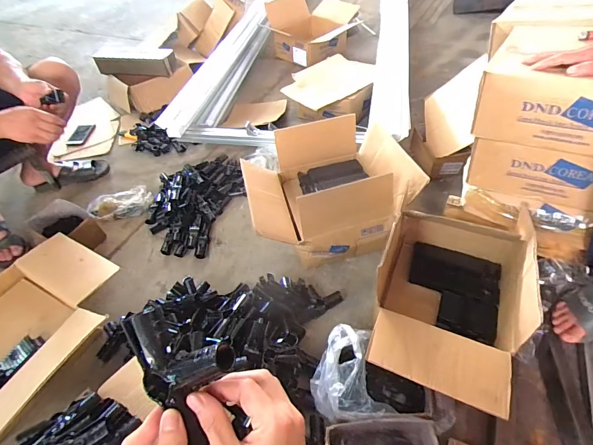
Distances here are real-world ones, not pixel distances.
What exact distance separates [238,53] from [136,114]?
568 millimetres

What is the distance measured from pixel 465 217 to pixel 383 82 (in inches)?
25.10

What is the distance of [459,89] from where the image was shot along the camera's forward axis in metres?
1.203

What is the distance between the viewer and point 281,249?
106.1cm

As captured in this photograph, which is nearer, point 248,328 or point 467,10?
point 248,328

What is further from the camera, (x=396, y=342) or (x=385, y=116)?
(x=385, y=116)

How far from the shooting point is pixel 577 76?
0.595 m

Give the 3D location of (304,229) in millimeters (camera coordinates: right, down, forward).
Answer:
(21, 17, 920)

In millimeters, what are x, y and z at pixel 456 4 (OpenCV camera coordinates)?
(1022, -1389, 2215)

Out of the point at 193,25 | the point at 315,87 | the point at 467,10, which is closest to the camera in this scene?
the point at 315,87

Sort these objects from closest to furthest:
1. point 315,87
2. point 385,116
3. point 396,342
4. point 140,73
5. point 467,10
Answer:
point 396,342 → point 385,116 → point 315,87 → point 140,73 → point 467,10

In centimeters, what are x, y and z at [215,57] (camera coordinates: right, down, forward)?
(-37.3, -75.5, 159.4)

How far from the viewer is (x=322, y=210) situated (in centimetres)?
90.8

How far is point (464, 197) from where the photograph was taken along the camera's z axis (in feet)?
3.007

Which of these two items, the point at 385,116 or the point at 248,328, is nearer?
the point at 248,328

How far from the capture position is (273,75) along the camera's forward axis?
1.811 m

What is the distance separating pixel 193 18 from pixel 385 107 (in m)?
1.358

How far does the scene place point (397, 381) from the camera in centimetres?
78.0

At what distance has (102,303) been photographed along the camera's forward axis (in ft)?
3.196

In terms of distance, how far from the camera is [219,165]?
131.5cm

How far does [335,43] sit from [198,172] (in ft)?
4.071

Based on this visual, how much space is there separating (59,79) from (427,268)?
49.78 inches

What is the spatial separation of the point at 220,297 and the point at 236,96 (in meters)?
1.074
